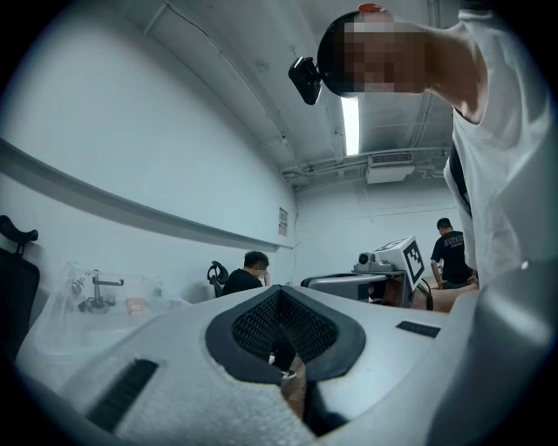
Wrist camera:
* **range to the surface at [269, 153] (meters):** 2.21
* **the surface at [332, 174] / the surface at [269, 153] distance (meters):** 1.47
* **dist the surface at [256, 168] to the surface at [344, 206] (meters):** 1.86
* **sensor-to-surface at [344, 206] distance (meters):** 2.53
